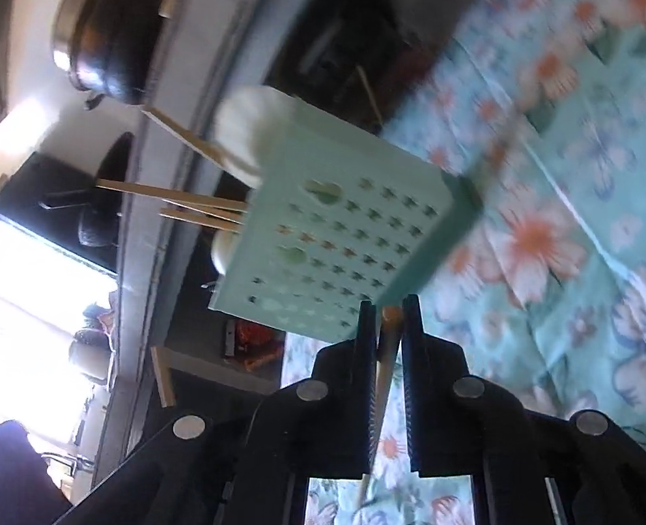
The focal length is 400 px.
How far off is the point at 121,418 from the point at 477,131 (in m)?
1.17

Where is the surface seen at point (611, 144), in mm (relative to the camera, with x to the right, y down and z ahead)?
(145, -57, 157)

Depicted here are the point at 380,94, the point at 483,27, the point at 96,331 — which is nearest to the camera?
the point at 483,27

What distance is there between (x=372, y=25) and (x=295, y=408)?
0.82m

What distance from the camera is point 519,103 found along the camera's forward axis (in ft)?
0.74

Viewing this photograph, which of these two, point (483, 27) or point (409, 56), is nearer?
point (483, 27)

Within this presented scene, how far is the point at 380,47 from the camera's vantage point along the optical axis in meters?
0.74

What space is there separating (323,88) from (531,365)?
2.448 ft

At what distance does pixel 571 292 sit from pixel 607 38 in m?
0.16

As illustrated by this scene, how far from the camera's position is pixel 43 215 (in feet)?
3.47

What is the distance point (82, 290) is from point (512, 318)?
1.65 metres

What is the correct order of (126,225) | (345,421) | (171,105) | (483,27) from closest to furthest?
1. (345,421)
2. (483,27)
3. (171,105)
4. (126,225)

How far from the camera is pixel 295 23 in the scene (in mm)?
367

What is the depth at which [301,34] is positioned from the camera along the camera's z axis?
27.63 inches

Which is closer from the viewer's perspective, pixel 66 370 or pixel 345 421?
pixel 345 421

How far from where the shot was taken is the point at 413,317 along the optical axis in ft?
0.35

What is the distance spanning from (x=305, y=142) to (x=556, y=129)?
5.87 inches

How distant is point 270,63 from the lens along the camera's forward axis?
400mm

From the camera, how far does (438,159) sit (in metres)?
0.32

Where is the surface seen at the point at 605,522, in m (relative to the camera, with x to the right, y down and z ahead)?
(0.041, 0.043, 0.041)

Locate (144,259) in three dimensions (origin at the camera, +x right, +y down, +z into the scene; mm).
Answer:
(-292, 2, 607)

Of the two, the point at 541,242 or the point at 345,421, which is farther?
the point at 541,242

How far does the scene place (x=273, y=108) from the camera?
246 mm
